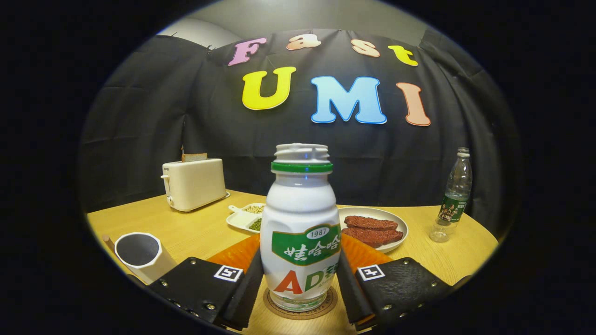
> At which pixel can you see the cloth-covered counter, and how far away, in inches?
not in view
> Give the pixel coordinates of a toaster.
(193, 184)
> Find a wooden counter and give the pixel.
(195, 232)
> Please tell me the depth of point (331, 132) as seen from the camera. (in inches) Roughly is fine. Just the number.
26
